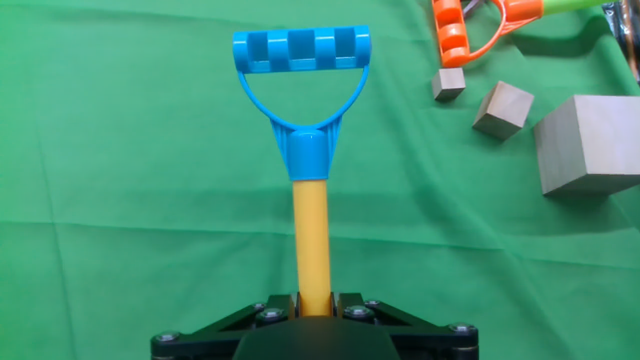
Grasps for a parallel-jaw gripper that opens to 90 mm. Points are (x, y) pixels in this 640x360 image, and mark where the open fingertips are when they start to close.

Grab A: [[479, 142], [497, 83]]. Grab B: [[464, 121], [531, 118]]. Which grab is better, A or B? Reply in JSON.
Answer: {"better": "A", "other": "blocked"}

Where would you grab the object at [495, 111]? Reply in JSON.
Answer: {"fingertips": [[472, 151], [510, 77]]}

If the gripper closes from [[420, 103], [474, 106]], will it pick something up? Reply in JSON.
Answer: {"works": false, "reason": "slips"}

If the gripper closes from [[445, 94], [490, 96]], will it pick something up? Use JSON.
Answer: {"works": false, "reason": "finger_hits_object"}

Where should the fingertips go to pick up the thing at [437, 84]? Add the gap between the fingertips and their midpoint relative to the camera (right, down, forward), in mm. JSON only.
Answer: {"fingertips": [[421, 87], [470, 86]], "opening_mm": 43, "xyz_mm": [105, -75, 385]}

